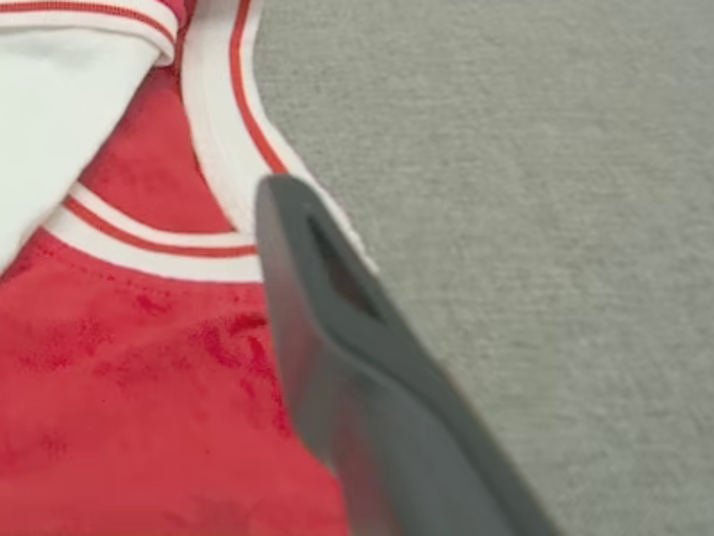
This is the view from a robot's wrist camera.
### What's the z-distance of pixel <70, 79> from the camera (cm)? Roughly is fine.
21 centimeters

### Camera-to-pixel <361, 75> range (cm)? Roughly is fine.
26 centimeters

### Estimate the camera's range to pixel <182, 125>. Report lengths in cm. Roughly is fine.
22 centimeters

